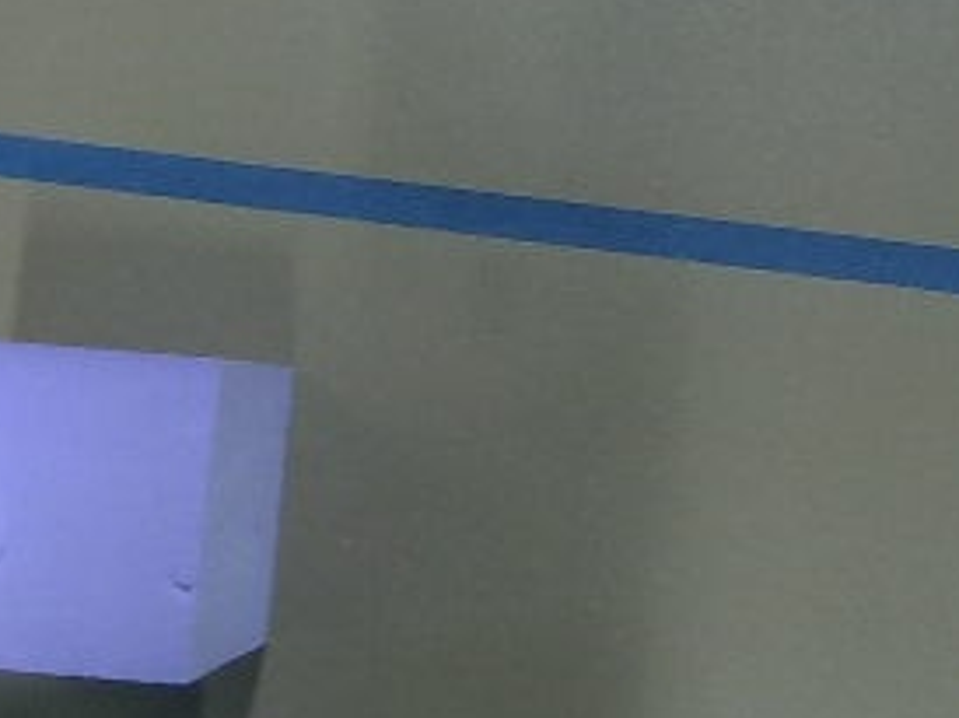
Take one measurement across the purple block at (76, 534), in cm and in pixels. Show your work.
Real span ≈ 6.0 cm
Opposite edges: (63, 675), (94, 350)
Span in the image = √((94 − 63)² + (675 − 350)²) = 326 px
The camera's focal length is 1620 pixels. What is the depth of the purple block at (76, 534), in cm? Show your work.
Distance from the camera = focal length × real span / span in the image = 1620 × 6.0 / 326 = 29.8 cm
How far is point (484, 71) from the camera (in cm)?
37.2
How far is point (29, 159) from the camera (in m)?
0.372
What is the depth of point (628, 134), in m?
0.369
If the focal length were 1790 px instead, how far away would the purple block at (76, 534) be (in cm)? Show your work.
Distance from the camera = focal length × real span / span in the image = 1790 × 6.0 / 326 = 32.9 cm
